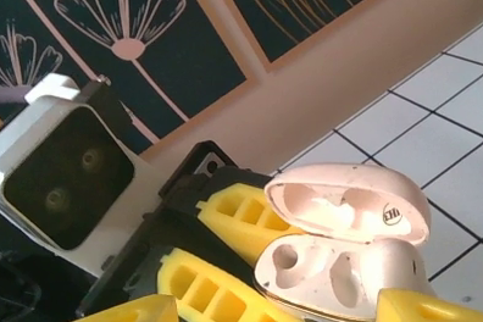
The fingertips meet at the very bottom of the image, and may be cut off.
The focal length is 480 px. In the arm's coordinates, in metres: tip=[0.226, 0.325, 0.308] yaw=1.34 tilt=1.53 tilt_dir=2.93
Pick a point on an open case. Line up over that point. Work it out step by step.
Open case: pixel (350, 262)
Spot straight below the gripper: below the picture
Error right in the picture: about 0.010 m
Error up in the picture: about 0.036 m
Picture right, in the arm's axes = (cos(yaw), sin(yaw)) = (cos(1.34), sin(1.34)) = (0.229, 0.973)
Picture up, in the arm's axes = (-sin(yaw), cos(yaw)) = (-0.973, 0.229)
Move = error right * picture right + error up * picture up = 0.010 * (0.229, 0.973) + 0.036 * (-0.973, 0.229) = (-0.033, 0.018) m
Target = tip + move = (0.226, 0.325) + (-0.033, 0.018) = (0.193, 0.343) m
Distance to move = sqrt((-0.033)^2 + 0.018^2) = 0.038 m
Lined up before the move (within 0.02 m)? 0.038 >= 0.02, so no
